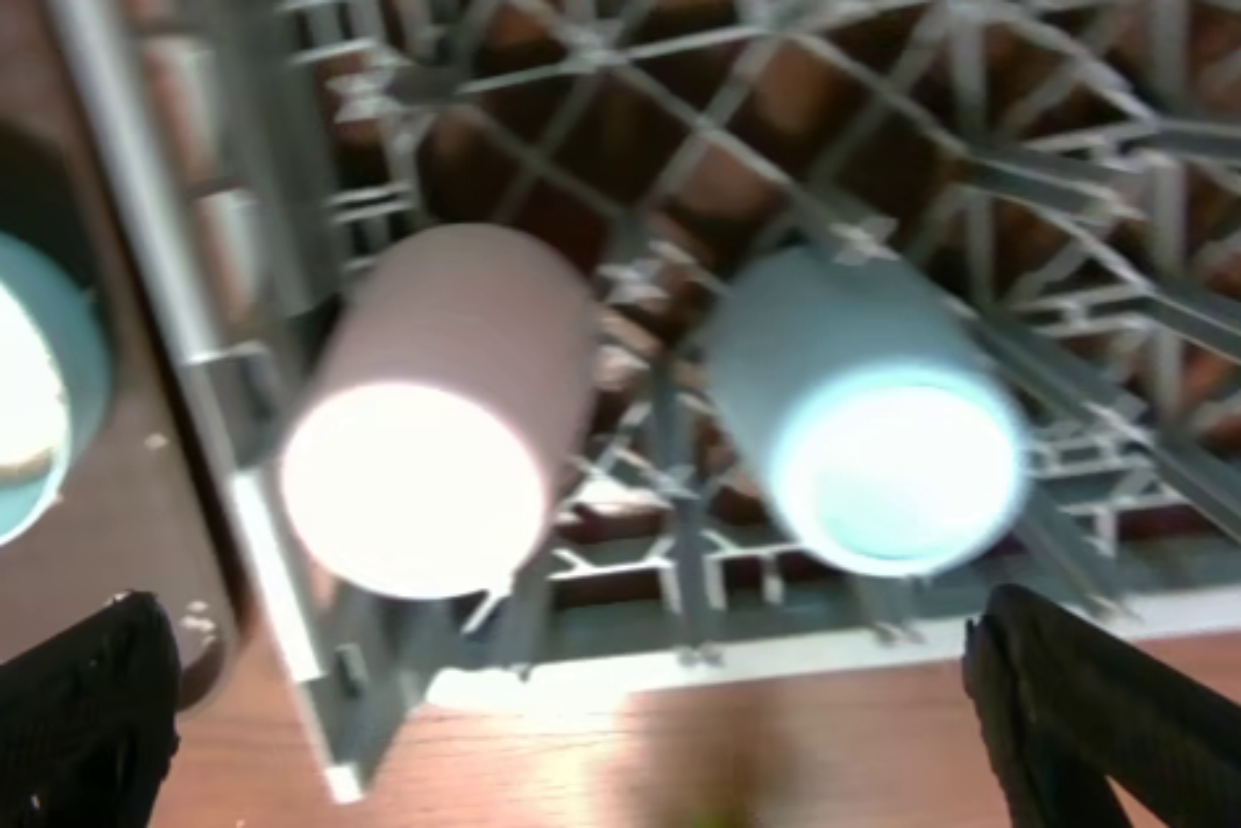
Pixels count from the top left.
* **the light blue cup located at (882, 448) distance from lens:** 18.6 cm
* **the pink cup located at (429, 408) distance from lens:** 17.5 cm
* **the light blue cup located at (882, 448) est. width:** 6.0 cm
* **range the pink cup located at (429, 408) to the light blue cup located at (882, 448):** 9.8 cm
